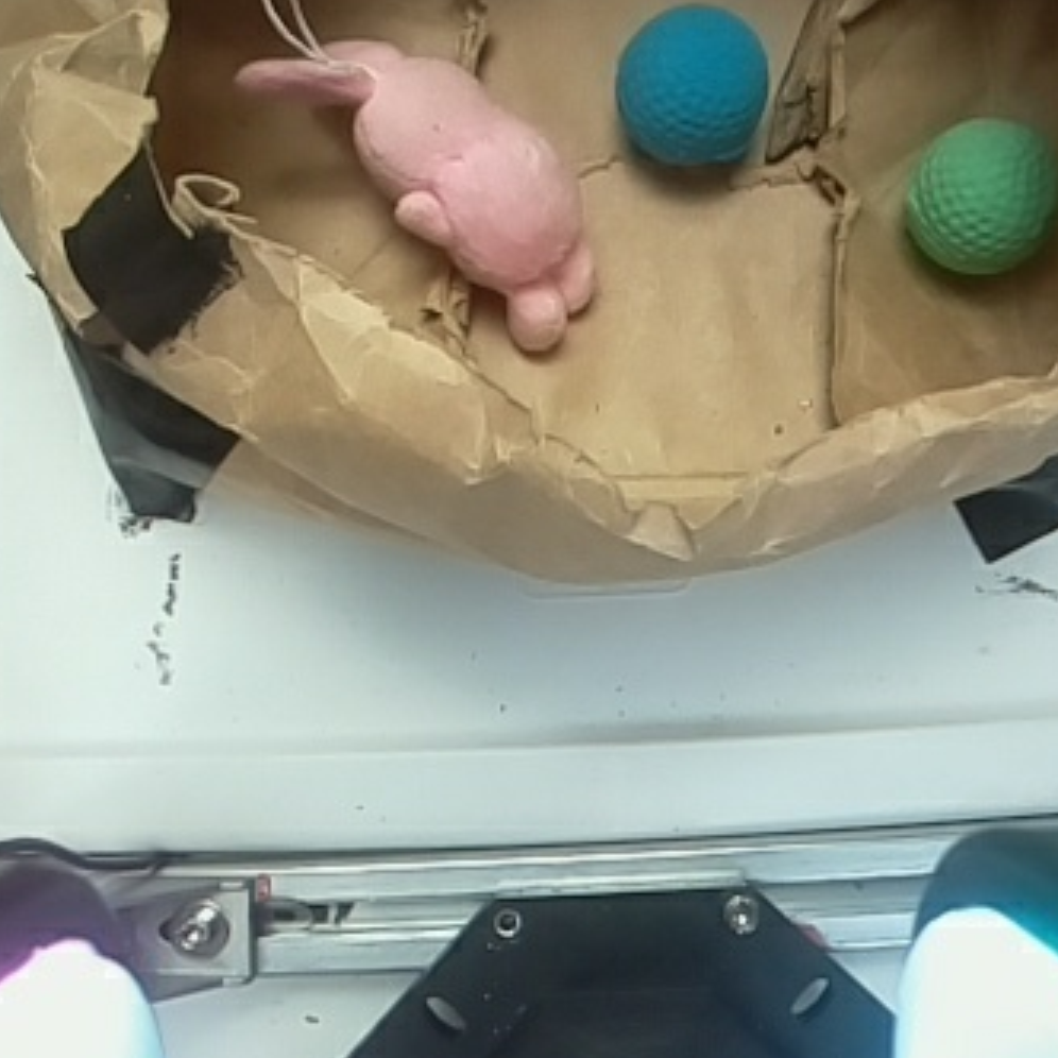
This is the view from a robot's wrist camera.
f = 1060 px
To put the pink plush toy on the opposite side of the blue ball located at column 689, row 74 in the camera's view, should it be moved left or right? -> Right
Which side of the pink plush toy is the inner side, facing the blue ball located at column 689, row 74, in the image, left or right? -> Right
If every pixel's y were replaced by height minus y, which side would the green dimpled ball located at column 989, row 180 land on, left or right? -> Right
